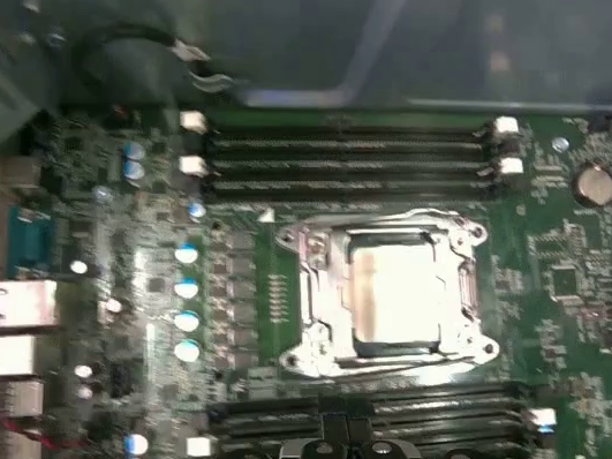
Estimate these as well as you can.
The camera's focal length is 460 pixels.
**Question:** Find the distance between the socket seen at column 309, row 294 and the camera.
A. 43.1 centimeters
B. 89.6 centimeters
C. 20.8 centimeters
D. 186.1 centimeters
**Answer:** C

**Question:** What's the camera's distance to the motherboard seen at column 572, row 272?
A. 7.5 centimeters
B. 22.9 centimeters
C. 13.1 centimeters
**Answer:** B

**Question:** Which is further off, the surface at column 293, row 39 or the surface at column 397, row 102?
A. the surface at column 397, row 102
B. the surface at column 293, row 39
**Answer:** A

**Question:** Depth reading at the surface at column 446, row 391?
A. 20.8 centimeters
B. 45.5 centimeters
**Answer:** A

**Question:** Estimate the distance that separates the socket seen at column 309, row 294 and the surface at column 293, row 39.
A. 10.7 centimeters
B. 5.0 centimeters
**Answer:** A

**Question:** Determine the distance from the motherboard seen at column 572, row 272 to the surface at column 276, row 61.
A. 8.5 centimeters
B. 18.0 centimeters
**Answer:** B

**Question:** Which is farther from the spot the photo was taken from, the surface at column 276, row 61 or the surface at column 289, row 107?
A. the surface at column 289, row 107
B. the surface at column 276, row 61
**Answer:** A

